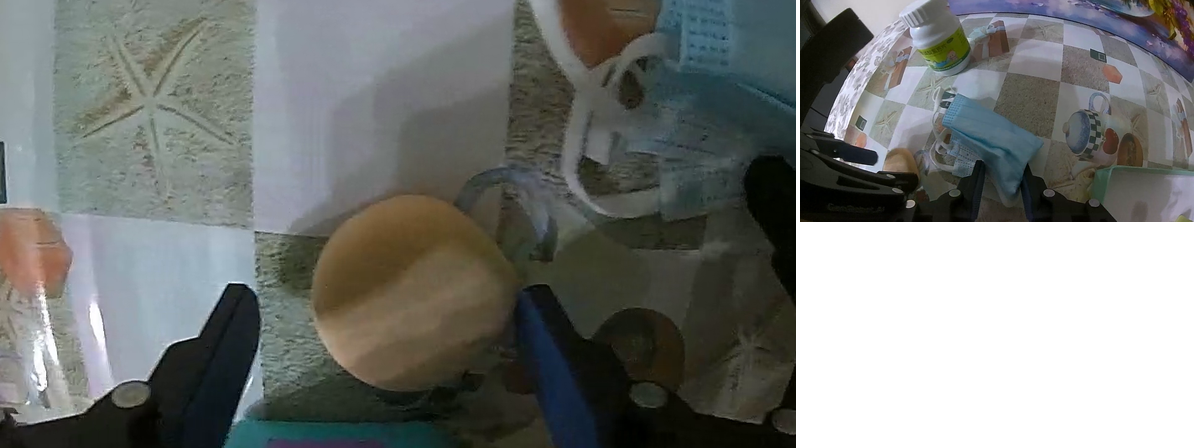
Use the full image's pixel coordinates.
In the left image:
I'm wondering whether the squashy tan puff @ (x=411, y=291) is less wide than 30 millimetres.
No.

